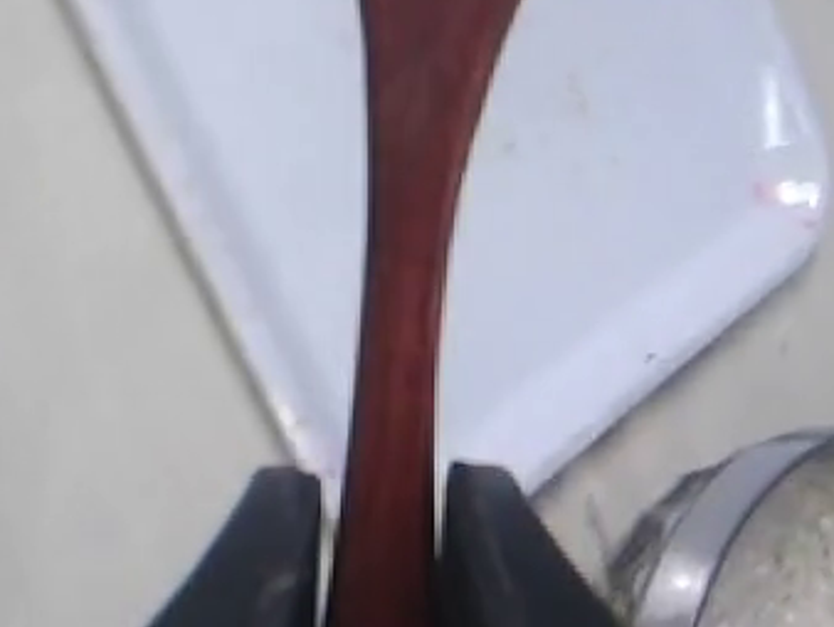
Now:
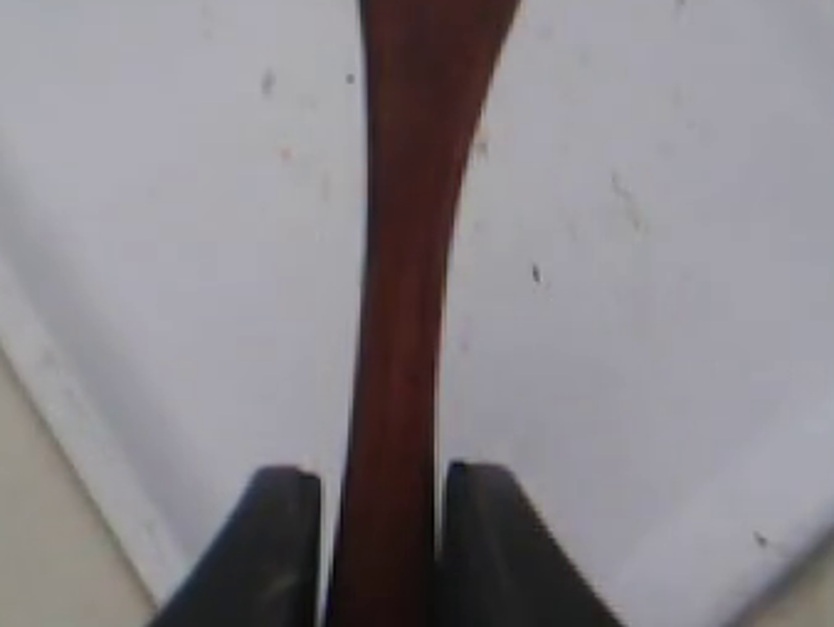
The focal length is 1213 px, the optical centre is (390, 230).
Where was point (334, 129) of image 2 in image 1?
hidden
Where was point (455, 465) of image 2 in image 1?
on the gripper
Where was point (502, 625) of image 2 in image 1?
on the gripper
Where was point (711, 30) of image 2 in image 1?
out of view
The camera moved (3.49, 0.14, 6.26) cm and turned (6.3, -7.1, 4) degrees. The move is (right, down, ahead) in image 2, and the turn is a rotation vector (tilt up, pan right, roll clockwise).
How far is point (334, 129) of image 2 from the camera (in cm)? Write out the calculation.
Match in image 1: hidden, so can't triangulate
Depth ≈ 22.5 cm
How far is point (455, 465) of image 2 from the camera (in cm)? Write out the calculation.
Match in image 1: it moves with the camera, so can't triangulate
Depth ≈ 11.9 cm
